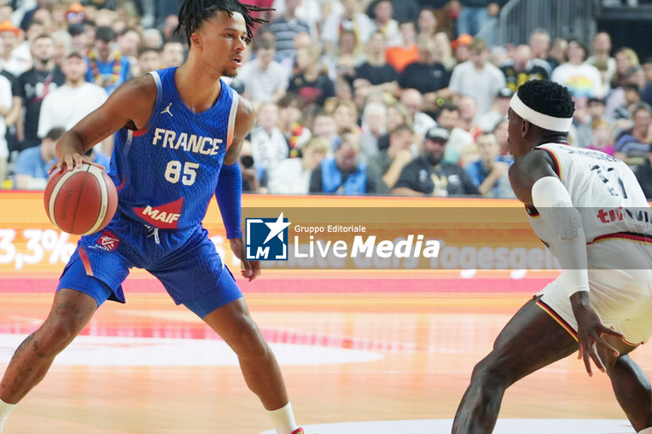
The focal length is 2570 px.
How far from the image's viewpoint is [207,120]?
36.7ft

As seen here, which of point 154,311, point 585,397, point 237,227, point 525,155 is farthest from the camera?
point 154,311

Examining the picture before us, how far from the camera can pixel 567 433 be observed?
13222 mm

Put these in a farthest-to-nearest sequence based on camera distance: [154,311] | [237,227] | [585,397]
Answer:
[154,311] > [585,397] > [237,227]

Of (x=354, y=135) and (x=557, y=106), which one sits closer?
(x=557, y=106)

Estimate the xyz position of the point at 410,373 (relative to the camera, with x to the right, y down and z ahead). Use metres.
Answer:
(0.59, 1.09, 17.92)

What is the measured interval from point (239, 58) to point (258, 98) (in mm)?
20978

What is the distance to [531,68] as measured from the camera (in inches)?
1350

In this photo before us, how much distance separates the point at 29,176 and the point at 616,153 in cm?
796

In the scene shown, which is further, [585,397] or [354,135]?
[354,135]

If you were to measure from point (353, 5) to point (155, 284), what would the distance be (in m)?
7.95

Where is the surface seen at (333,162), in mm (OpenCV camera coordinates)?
(84, -630, 29676)

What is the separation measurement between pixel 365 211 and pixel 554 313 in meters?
18.9

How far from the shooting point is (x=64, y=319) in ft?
35.2

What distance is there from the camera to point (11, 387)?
1099 centimetres

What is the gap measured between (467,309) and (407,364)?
28.5ft

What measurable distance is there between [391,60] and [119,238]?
2375cm

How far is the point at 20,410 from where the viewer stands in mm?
14290

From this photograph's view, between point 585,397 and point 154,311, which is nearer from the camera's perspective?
point 585,397

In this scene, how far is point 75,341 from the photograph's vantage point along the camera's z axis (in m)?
21.1

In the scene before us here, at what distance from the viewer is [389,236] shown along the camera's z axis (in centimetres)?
2967

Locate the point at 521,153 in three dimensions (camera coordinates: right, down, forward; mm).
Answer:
(754, -244, 9955)

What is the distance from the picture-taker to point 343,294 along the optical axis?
29.1m
